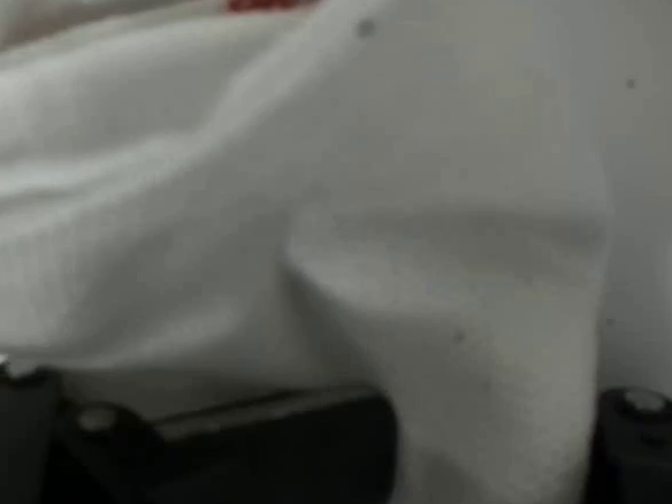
which one closer to camera, the spot at pixel x=630, y=10 or the spot at pixel x=111, y=147?
Pretty sure it's the spot at pixel x=111, y=147.

How far away from the viewer does the towel located at x=177, y=277 sit? No need to be exact.
Maybe 5 inches.

I need to know if the spot at pixel x=173, y=438 is closer than 3 inches to the camera. Reply YES or NO.
NO

How far from the camera would you say the spot at pixel x=451, y=433 is? No need to be exact.
The depth is 5 inches.

The spot at pixel x=427, y=466 and the towel located at x=177, y=277: distance? No need to be exact.
The distance is about 2 inches.

